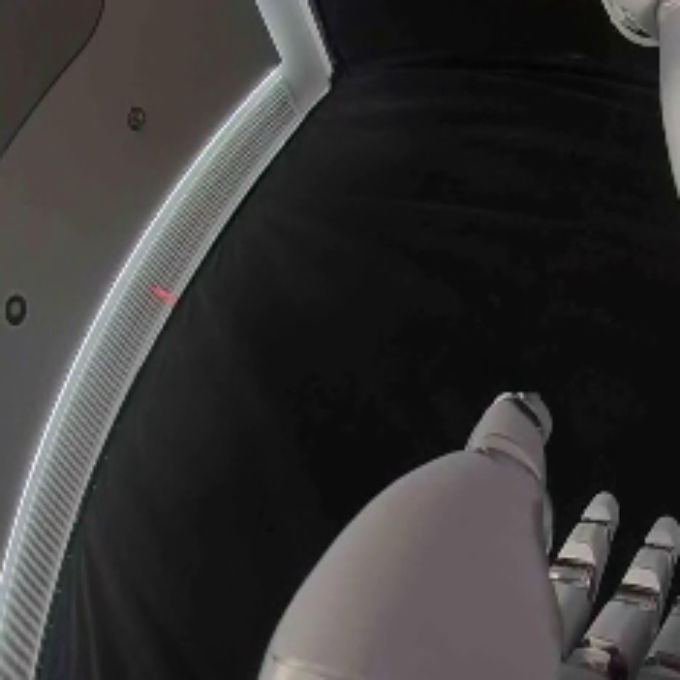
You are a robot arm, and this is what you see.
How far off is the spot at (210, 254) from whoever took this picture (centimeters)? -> Relative to the camera, the spot at (210, 254) sits at a depth of 147.3 cm.
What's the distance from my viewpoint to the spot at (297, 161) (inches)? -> Seen from the camera, the spot at (297, 161) lies at a depth of 58.3 in.
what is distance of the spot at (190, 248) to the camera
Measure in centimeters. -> From where the picture was taken, the spot at (190, 248) is about 145.9 cm away.
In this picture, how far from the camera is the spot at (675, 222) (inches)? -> Looking through the camera, the spot at (675, 222) is about 25.7 in away.
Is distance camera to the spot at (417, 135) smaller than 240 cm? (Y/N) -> Y.
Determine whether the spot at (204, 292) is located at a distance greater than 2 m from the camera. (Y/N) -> N.
